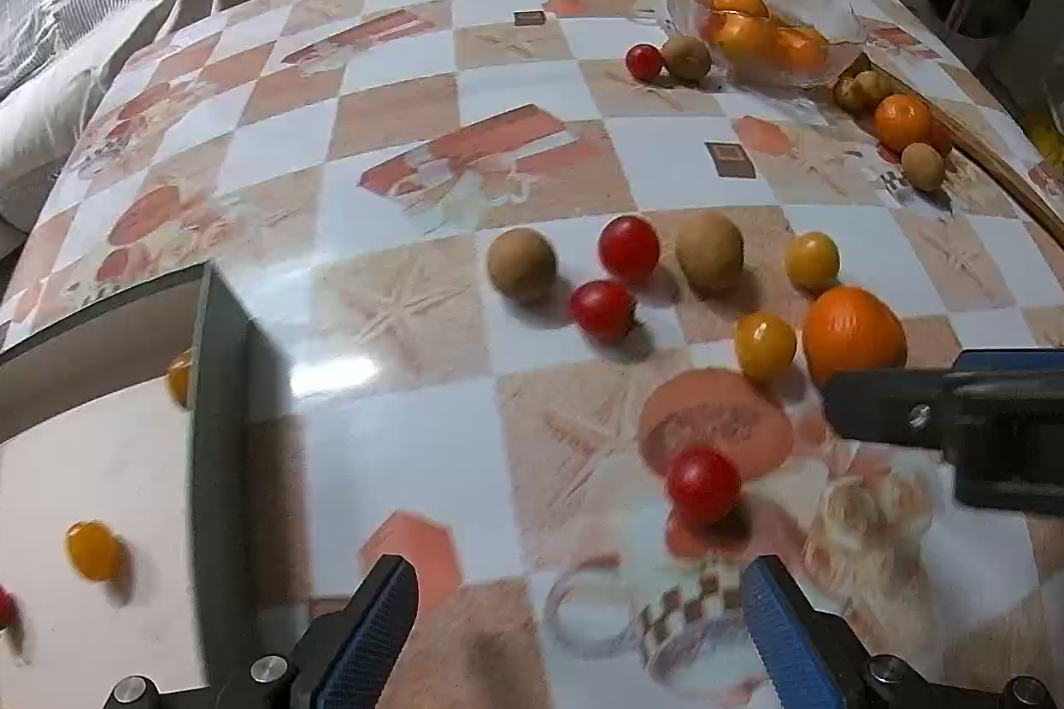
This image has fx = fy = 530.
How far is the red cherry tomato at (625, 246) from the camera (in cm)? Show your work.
True size ≈ 2.1 cm
Edges: (599, 239), (659, 256)
Apparent size = √((659 - 599)² + (256 - 239)²) = 62 px
Depth = focal length · true size / apparent size = 530 · 2.1 / 62 = 18.0 cm
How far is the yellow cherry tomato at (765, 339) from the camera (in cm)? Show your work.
True size ≈ 2.2 cm
Edges: (760, 312), (773, 379)
Apparent size = √((773 - 760)² + (379 - 312)²) = 68 px
Depth = focal length · true size / apparent size = 530 · 2.2 / 68 = 17.1 cm
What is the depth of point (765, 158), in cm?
21.8
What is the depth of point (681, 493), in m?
0.142
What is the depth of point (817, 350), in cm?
15.7
